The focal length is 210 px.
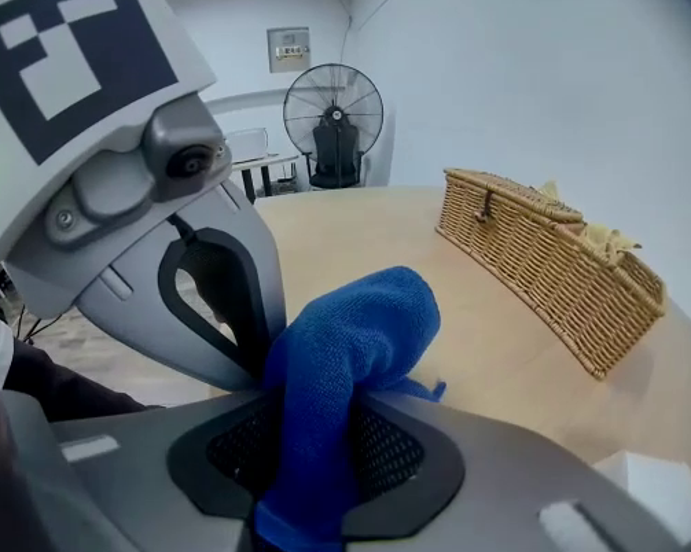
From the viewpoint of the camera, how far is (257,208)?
435 mm

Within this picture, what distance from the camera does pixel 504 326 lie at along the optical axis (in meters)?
0.173

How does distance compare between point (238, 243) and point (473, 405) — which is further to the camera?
point (473, 405)

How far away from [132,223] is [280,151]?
2737mm

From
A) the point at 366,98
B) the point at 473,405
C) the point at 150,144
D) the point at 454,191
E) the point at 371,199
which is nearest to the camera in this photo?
the point at 150,144

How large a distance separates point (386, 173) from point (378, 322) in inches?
76.71

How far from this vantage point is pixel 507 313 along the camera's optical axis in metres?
0.186

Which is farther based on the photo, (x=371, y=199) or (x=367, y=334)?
(x=371, y=199)

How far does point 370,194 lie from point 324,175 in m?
1.808

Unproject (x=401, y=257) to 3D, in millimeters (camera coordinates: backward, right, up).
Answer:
(-264, 72, 24)

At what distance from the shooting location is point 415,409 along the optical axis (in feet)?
0.218

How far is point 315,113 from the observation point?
5.386 feet

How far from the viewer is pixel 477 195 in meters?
0.240

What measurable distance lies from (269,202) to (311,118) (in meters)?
1.766

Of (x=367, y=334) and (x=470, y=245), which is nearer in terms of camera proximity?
(x=367, y=334)

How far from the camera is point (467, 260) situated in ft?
0.871

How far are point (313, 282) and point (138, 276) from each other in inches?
6.67

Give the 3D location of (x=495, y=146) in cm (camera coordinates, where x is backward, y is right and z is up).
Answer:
(-76.2, 68.1, 58.2)

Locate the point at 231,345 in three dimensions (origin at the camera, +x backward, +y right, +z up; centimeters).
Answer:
(-8.7, -5.4, -3.3)

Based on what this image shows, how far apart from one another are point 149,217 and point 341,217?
0.332m

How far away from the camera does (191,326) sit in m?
0.072

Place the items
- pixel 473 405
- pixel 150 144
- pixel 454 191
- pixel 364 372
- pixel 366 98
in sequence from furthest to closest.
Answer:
pixel 366 98 → pixel 454 191 → pixel 473 405 → pixel 364 372 → pixel 150 144

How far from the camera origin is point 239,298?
0.334 ft
